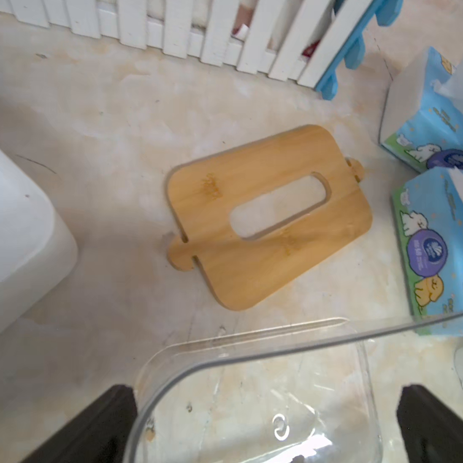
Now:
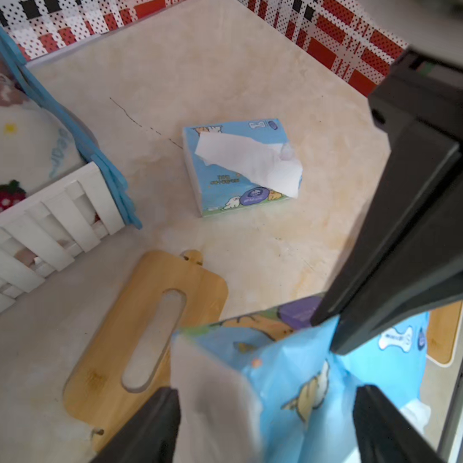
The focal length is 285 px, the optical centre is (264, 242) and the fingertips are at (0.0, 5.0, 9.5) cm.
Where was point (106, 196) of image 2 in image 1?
[342, 38]
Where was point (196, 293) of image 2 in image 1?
[340, 202]
